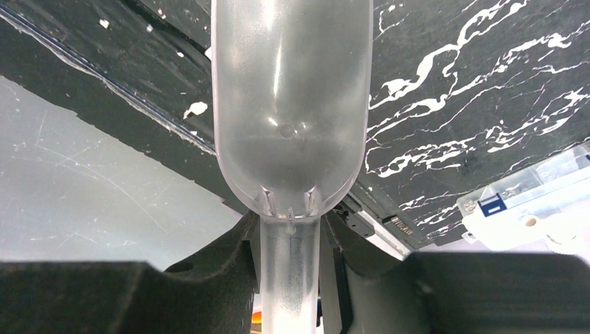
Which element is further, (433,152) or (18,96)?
(433,152)

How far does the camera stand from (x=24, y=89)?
0.24 metres

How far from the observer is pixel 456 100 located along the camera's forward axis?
285mm

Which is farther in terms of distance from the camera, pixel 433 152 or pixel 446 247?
pixel 446 247

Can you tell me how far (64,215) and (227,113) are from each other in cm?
39.1

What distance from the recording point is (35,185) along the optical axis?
33.4cm

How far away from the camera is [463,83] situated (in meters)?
0.27

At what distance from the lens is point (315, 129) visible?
111 millimetres

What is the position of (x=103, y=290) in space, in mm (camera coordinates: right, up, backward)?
(-20, -13, -31)

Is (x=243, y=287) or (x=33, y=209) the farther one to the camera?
(x=33, y=209)

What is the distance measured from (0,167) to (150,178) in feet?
0.48

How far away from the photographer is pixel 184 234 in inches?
17.42

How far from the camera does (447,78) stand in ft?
0.87

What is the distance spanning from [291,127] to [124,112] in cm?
22.0

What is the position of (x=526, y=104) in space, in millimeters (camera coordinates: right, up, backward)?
(228, 64, -294)

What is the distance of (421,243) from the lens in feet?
1.77

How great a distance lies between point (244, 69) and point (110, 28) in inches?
6.72
